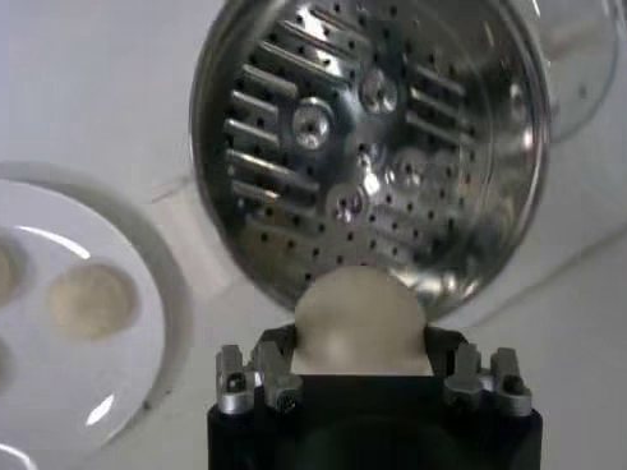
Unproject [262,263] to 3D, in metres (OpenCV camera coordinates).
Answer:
(-0.042, 0.024, 0.357)

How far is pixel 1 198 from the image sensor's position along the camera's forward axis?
428 mm

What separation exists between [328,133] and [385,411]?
274 millimetres

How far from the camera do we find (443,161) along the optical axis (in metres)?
0.40

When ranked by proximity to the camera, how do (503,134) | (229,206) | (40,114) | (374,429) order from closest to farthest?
1. (374,429)
2. (229,206)
3. (503,134)
4. (40,114)

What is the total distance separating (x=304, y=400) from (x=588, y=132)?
2.161 feet

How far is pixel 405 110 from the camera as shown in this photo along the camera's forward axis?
38.1 centimetres

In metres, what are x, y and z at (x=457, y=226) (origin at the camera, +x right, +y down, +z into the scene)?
(0.141, -0.008, 0.399)

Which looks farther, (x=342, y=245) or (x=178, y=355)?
(x=178, y=355)

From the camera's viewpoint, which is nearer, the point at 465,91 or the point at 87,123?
the point at 465,91

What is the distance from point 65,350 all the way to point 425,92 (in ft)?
1.52

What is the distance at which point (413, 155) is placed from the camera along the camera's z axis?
0.39 m

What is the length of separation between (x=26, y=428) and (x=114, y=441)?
0.298ft

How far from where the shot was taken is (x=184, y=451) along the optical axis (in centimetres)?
52.7

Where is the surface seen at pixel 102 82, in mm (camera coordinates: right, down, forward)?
(-219, -159, 449)

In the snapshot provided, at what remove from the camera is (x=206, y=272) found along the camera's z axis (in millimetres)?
503

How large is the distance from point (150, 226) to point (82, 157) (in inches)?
3.83

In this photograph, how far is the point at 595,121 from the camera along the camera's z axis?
60.9 cm

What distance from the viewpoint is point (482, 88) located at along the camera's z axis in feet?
1.24

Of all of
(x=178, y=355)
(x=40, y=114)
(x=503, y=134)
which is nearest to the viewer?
(x=503, y=134)

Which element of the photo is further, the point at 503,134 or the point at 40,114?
the point at 40,114

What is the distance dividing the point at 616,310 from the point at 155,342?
0.59 meters

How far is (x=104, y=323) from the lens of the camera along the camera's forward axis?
0.47 meters
